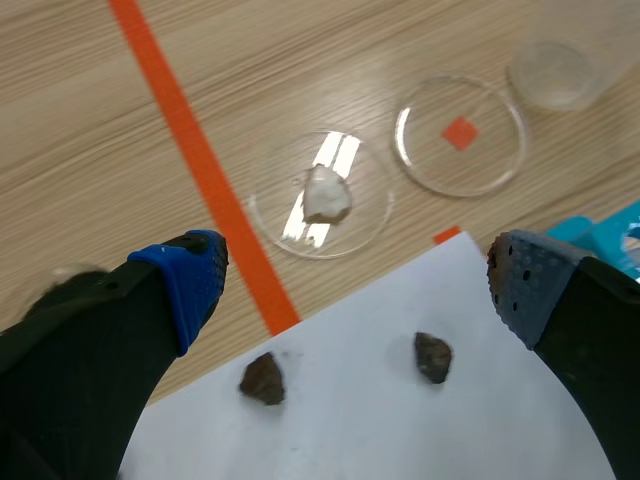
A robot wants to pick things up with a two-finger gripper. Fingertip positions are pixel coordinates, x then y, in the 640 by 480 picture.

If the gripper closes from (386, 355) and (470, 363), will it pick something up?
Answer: Yes

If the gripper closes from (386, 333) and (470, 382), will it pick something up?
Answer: Yes

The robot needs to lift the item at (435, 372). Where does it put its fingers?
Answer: [[393, 363], [466, 347]]

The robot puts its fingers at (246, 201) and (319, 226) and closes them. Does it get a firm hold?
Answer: No

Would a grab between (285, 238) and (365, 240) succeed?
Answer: No

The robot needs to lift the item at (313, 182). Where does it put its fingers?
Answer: [[287, 195], [364, 196]]

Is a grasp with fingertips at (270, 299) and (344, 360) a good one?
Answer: No

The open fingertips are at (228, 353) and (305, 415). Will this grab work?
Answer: Yes

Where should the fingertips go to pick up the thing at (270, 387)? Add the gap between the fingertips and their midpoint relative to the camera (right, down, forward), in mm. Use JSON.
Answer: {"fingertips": [[261, 336], [269, 424]], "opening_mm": 48, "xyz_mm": [-33, 75, 223]}

